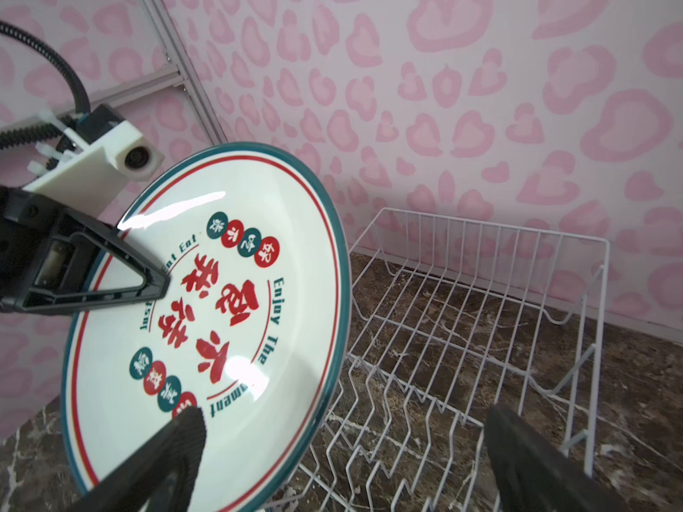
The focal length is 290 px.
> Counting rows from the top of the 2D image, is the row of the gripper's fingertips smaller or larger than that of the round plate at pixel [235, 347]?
larger
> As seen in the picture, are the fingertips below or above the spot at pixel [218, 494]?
above
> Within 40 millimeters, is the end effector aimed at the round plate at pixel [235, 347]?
no
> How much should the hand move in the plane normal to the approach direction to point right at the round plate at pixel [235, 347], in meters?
left by 0.060 meters and down by 0.025 meters
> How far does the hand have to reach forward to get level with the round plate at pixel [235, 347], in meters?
0.059 meters
